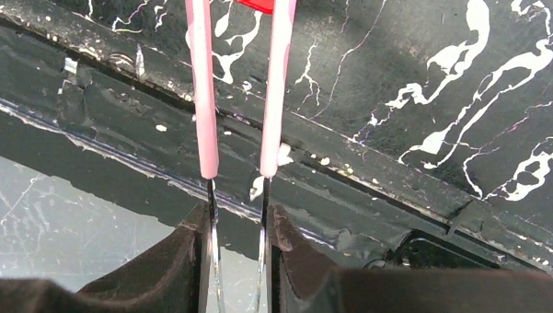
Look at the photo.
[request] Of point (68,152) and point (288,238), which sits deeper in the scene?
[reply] Point (68,152).
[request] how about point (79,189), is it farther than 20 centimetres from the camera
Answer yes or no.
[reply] Yes.
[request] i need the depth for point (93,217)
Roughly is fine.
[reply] Approximately 36 centimetres.
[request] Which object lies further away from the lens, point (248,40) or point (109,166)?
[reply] Point (109,166).
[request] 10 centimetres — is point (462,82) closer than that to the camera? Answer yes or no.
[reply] No.
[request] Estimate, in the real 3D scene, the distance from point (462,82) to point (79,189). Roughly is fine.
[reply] Approximately 31 centimetres.
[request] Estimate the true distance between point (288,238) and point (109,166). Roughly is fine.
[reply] Approximately 26 centimetres.
